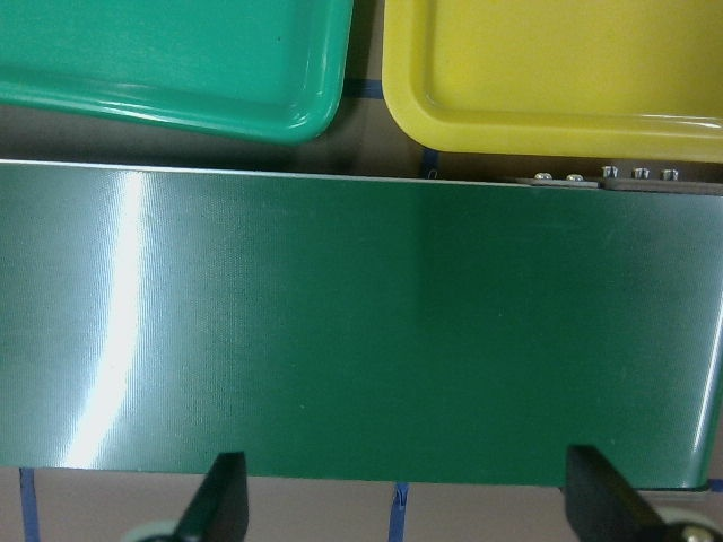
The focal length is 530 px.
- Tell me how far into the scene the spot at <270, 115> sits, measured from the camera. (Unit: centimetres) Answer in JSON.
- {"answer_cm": 27.7}
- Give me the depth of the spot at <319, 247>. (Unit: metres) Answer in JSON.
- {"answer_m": 0.240}
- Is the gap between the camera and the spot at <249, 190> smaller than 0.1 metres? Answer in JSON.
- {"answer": false}
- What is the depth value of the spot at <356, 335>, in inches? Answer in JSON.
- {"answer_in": 9.8}
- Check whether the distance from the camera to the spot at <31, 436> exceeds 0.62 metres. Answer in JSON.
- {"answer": false}
